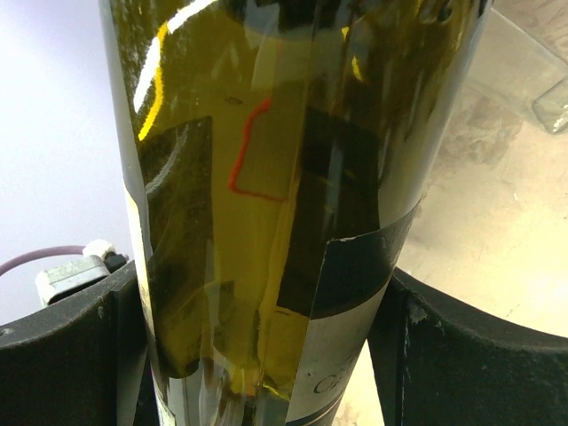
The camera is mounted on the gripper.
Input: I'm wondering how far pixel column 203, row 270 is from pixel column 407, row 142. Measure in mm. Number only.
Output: 45
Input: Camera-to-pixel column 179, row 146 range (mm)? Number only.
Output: 64
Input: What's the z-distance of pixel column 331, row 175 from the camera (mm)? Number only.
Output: 67
